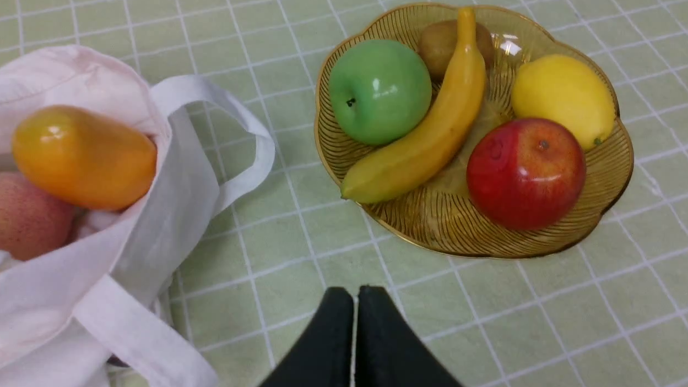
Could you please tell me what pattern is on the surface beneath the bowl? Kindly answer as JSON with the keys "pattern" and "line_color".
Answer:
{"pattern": "grid", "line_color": "white"}
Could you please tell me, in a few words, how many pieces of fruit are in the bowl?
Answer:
Five pieces of fruit.
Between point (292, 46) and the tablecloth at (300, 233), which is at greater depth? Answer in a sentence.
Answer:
From the camera's viewpoint, the farther of point (292, 46) and the tablecloth at (300, 233) is point (292, 46).
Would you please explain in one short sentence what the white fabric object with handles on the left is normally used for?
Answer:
It is a bag normally used for carrying things such as groceries.
